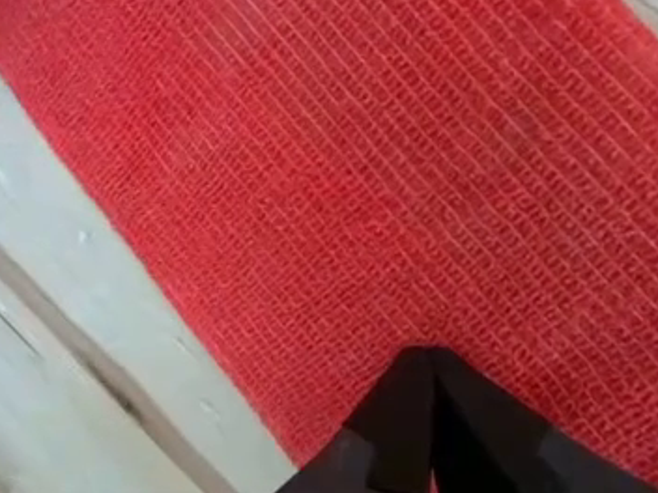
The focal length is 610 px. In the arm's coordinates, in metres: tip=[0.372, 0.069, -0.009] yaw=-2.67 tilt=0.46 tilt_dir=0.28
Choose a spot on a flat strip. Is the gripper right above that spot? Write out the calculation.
Flat strip: pixel (552, 309)
Where the gripper would land: (434, 374)
Gap right in the image ≈ 0.020 m
Gap up in the image ≈ 0.015 m
Image right, in the arm's axes = (cos(yaw), sin(yaw)) = (cos(-2.67), sin(-2.67)) = (-0.891, -0.454)
Image up, in the arm's axes = (-sin(yaw), cos(yaw)) = (0.454, -0.891)
Move = gap right · image right + gap up · image up = 0.020 · (-0.891, -0.454) + 0.015 · (0.454, -0.891) = (-0.011, -0.022) m
New position = tip + move = (0.372, 0.069) + (-0.011, -0.022) = (0.361, 0.047) m
Distance to move = √((-0.011)² + (-0.022)²) = 0.025 m
Lined up (within 0.02 m)? 0.025 ≥ 0.02, so no
